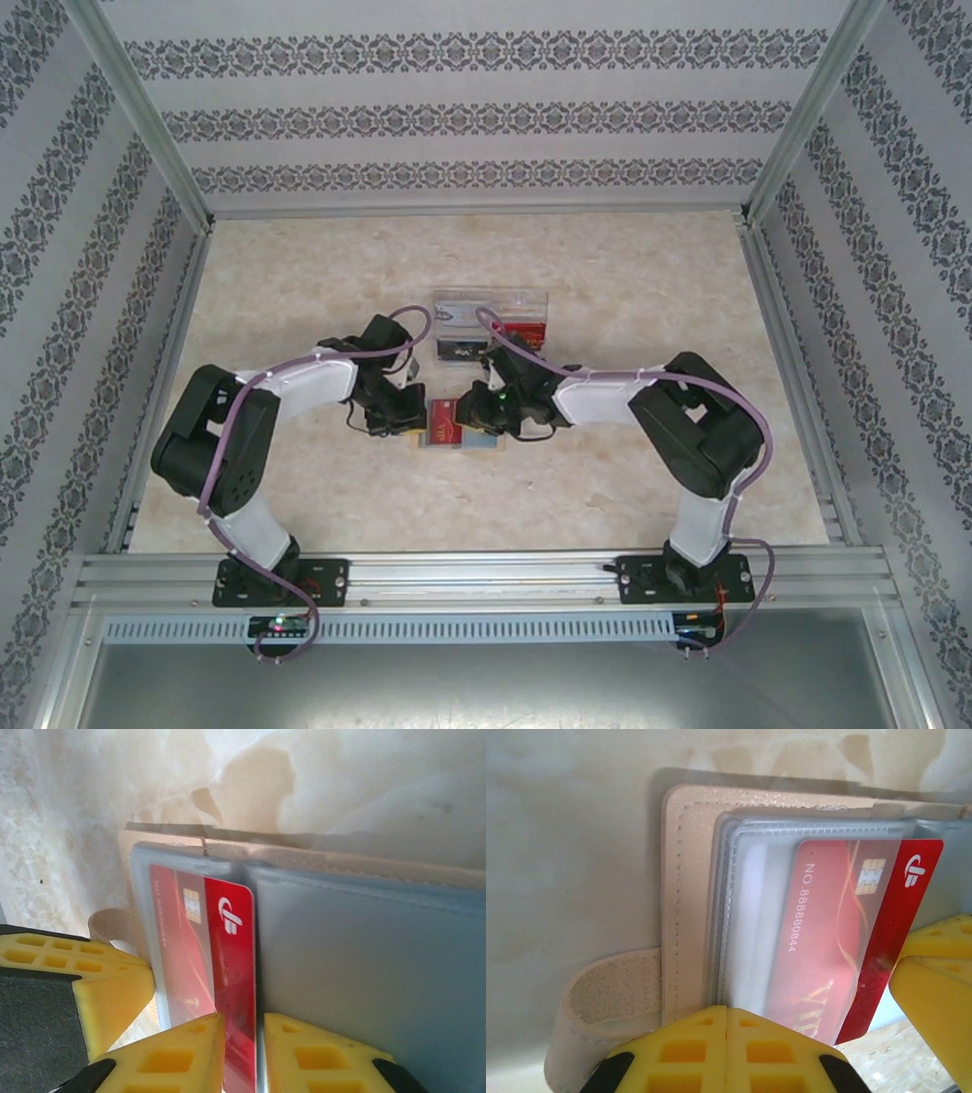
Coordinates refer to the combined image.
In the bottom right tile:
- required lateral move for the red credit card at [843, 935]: right
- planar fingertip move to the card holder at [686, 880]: left by 0.010 meters / up by 0.048 meters
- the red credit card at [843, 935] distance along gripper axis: 0.013 meters
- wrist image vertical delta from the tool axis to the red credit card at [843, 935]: up by 0.025 meters
